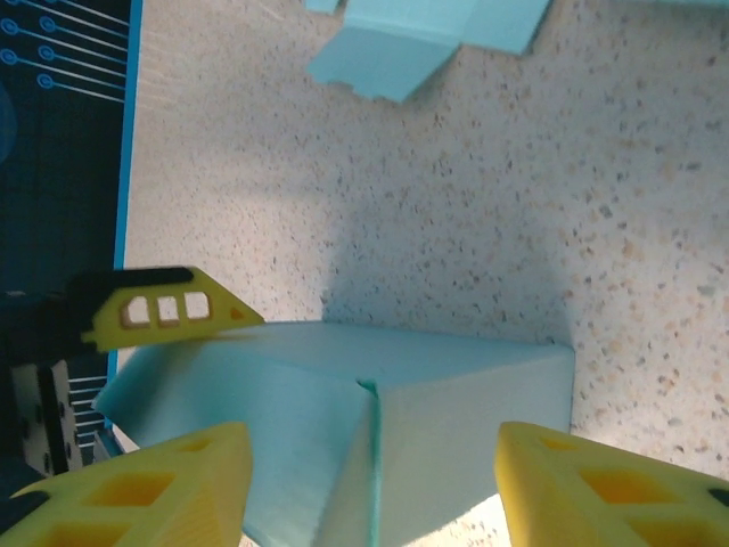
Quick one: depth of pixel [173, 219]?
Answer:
47.5 centimetres.
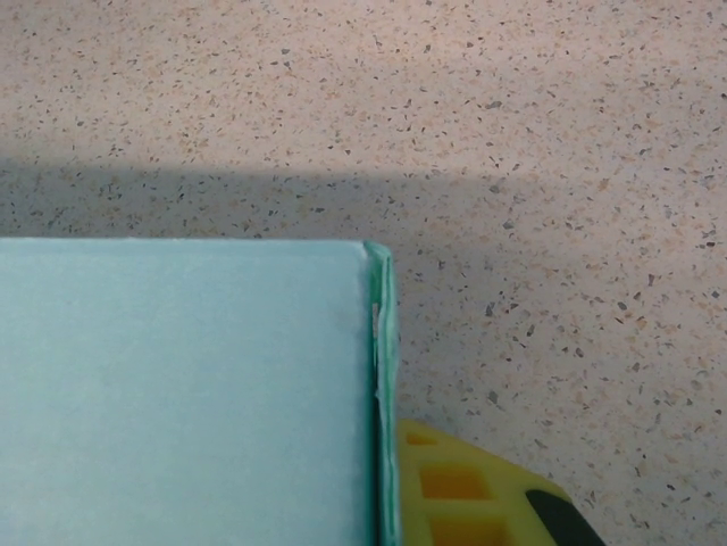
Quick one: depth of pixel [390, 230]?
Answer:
18.3 centimetres.
